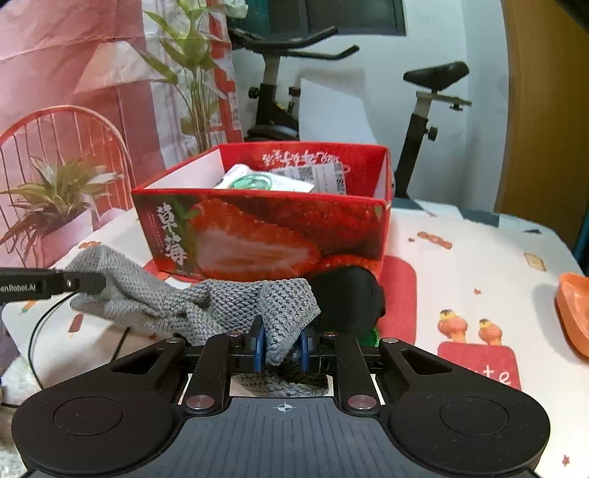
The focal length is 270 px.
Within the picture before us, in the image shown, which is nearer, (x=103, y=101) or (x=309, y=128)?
(x=103, y=101)

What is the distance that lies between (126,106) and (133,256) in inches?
15.61

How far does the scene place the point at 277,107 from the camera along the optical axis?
37.90 inches

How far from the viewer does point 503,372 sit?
0.183m

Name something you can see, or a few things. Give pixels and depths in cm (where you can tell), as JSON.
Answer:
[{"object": "black soft eye mask", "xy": [346, 298], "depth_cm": 21.6}, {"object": "orange dish", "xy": [574, 313]}, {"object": "red strawberry box", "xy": [265, 239], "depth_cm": 27.4}, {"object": "exercise bike", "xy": [266, 105], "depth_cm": 97.0}, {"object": "white packet", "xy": [265, 182]}]

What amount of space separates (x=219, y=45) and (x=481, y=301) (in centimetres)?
100.6

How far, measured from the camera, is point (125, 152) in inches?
21.97

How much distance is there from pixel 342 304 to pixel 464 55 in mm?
1252

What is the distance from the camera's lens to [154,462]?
0.118 ft

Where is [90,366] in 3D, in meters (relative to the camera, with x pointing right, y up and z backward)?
(-0.215, -0.123, -0.238)

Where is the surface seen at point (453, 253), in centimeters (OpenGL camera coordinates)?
(25.5, 0.7, -35.0)

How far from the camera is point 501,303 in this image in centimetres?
25.4

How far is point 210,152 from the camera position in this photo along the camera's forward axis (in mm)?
456

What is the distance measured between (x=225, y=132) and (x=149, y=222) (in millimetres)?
679

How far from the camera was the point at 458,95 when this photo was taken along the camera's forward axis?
83.9cm

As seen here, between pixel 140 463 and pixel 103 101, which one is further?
pixel 103 101

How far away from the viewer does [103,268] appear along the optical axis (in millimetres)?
210

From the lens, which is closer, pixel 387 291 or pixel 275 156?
pixel 387 291
